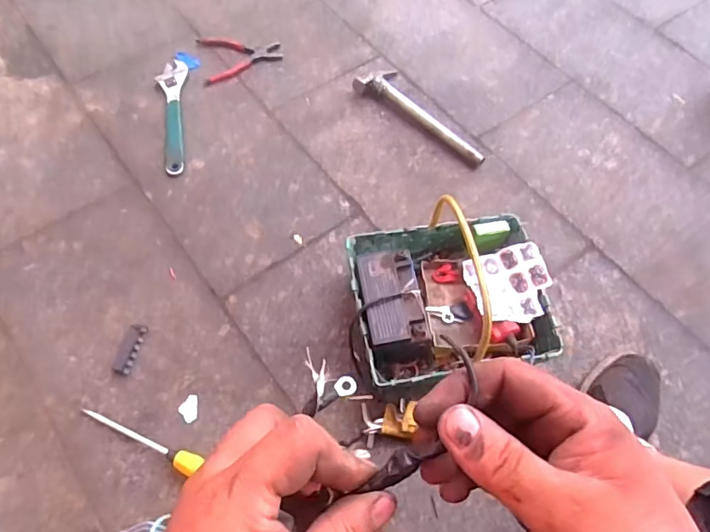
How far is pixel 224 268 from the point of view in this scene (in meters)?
0.857

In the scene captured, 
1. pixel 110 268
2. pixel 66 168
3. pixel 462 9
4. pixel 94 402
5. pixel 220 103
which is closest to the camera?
pixel 94 402

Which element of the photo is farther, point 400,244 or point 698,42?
point 698,42

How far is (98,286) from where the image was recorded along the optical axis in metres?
0.824

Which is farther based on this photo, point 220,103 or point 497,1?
point 497,1

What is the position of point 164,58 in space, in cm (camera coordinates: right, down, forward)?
(-42.2, -46.0, 108.7)

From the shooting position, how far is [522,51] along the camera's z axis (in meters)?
1.198

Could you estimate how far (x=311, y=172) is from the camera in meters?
0.965

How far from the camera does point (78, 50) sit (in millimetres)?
1102

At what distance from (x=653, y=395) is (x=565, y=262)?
0.261m

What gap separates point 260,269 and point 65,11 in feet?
2.839

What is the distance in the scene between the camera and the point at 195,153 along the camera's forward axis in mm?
967

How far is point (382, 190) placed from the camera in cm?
95.9

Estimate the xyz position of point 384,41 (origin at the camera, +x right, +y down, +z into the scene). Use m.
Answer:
(0.067, -0.521, 1.169)

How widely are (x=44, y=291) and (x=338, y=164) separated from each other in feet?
1.869

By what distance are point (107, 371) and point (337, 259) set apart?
0.413 m

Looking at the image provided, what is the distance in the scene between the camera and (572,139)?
3.501 feet

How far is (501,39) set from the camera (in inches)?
47.74

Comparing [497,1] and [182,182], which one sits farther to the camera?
[497,1]

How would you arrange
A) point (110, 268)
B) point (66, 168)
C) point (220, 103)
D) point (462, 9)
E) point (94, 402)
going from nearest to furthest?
point (94, 402) → point (110, 268) → point (66, 168) → point (220, 103) → point (462, 9)

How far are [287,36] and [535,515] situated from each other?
45.90 inches

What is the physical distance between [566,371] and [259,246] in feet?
1.795

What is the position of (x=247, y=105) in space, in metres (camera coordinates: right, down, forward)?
(-0.229, -0.337, 1.044)
